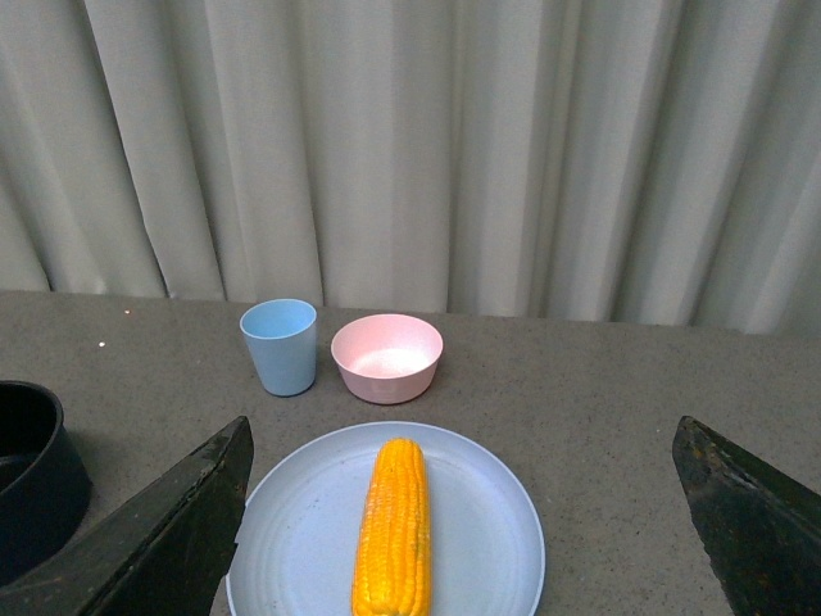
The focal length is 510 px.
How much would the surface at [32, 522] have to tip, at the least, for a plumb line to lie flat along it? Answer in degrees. 6°
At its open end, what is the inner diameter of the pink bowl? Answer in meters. 0.118 metres
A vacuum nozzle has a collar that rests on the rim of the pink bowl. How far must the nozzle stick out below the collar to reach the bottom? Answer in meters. 0.042 metres
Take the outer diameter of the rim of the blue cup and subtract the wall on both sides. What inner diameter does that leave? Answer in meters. 0.075 metres
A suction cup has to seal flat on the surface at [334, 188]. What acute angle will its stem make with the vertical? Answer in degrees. 86°
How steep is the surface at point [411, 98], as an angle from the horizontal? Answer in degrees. 87°
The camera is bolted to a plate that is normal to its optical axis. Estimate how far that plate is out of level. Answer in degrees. 61°
